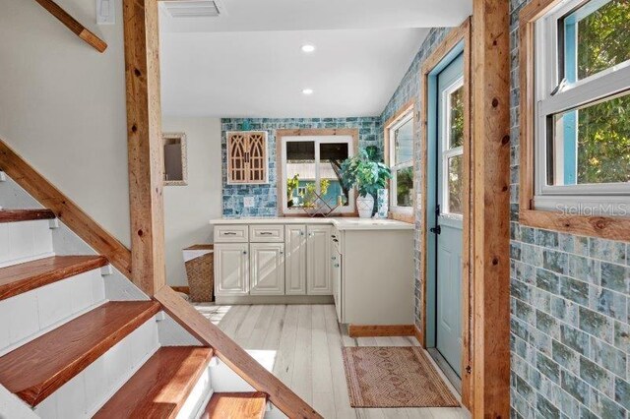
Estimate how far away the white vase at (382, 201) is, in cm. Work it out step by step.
Edges: (383, 188), (381, 218)
Actual size ≈ 34.9 cm
Size in the image = √((383 − 381)² + (218 − 188)²) = 30 px
Focal length ≈ 390 px
Distance from the camera = focal length × actual size ÷ size in the image = 390 × 34.9 ÷ 30 = 453.7 cm
